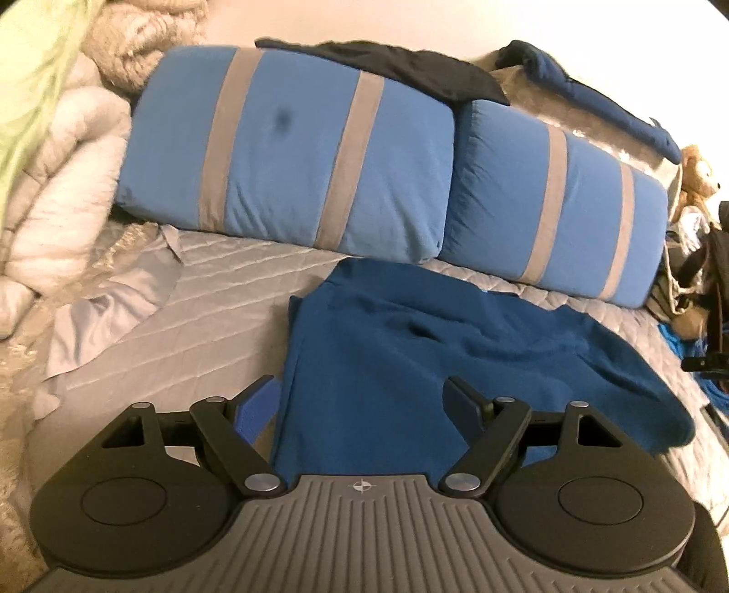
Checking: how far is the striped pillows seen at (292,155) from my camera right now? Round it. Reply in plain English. Relative to the camera, the striped pillows seen at (292,155) sit at a depth of 46 centimetres.
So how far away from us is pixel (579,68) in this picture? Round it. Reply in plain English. Pixel (579,68) appears at a camera distance of 46 centimetres.
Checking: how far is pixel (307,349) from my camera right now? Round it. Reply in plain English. In camera coordinates, pixel (307,349) has a depth of 31 centimetres.
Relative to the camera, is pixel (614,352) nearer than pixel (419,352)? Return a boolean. false
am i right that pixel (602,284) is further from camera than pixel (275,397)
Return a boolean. true
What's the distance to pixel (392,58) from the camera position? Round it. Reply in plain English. The image puts pixel (392,58) at a depth of 48 centimetres.
